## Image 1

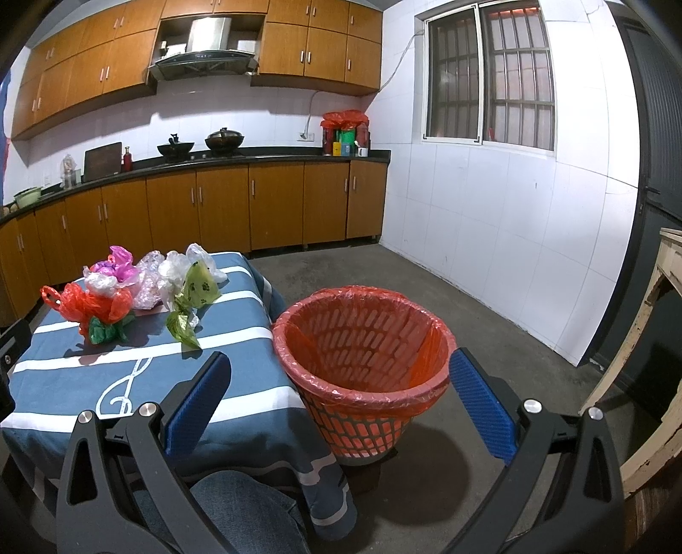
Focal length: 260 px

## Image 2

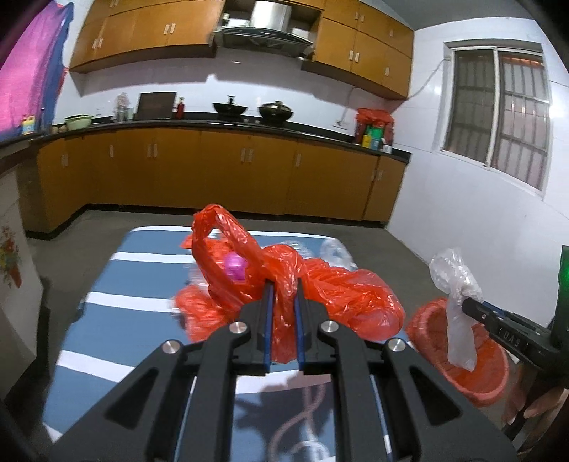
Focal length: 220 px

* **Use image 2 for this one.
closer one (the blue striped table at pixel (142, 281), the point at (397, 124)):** the blue striped table at pixel (142, 281)
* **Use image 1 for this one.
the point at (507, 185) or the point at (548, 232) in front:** the point at (548, 232)
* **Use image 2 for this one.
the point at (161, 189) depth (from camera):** 154 centimetres
